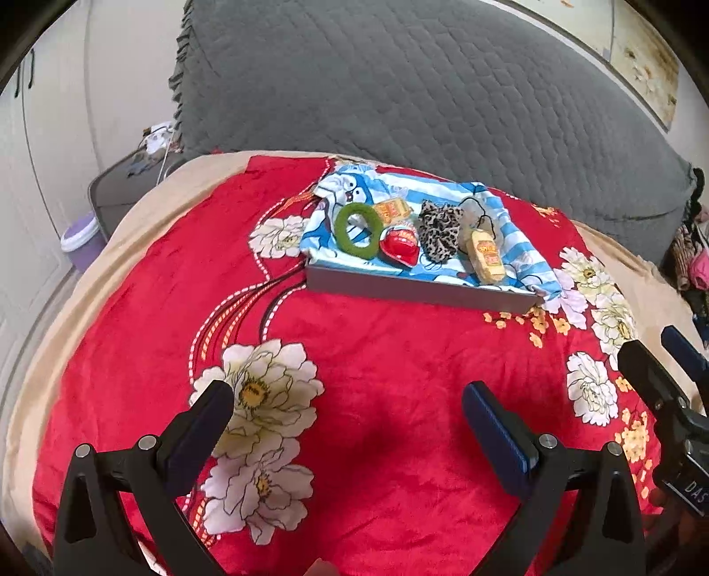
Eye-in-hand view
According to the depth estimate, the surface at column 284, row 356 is 25.5 centimeters from the camera.
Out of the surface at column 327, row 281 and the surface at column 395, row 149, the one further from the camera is the surface at column 395, row 149.
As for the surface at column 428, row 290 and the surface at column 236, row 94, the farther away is the surface at column 236, row 94.
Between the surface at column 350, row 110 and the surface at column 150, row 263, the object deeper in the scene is the surface at column 350, row 110.
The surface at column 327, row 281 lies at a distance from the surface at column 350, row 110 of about 51.3 centimeters.
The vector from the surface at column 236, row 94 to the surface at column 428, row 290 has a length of 68.7 centimeters.
